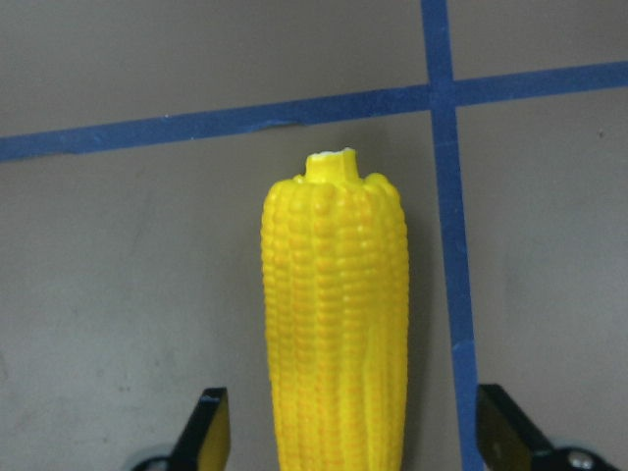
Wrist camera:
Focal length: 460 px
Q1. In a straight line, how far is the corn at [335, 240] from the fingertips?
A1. About 61 mm from the corn at [335, 240].

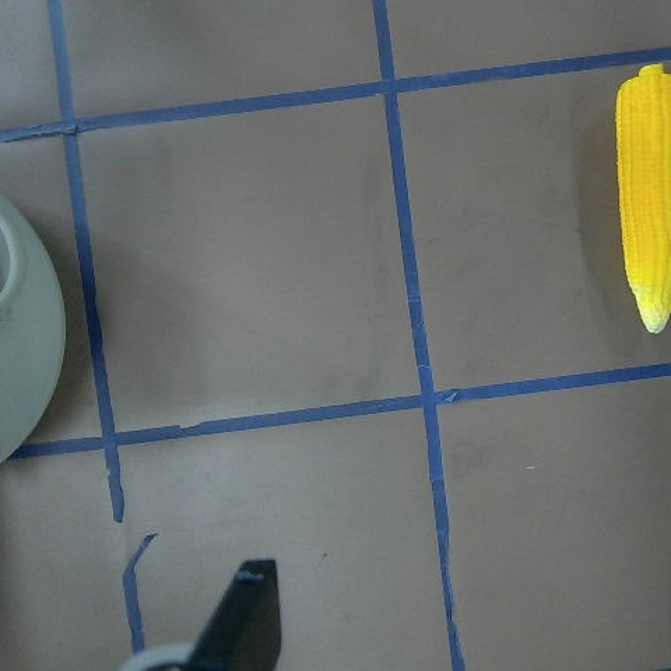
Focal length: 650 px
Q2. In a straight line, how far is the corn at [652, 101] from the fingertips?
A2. About 388 mm from the corn at [652, 101].

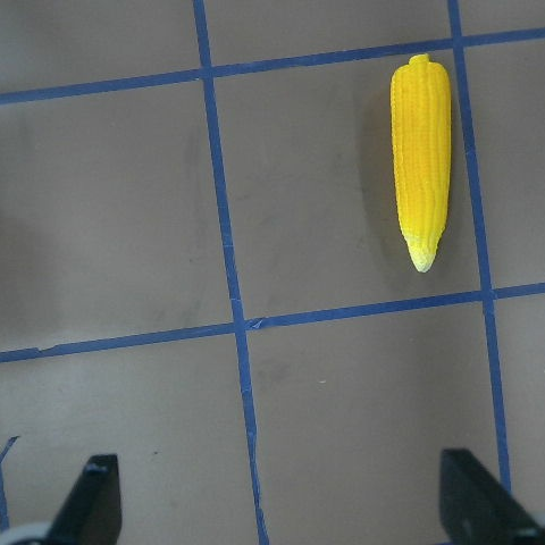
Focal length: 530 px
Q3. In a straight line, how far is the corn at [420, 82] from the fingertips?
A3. About 389 mm from the corn at [420, 82].

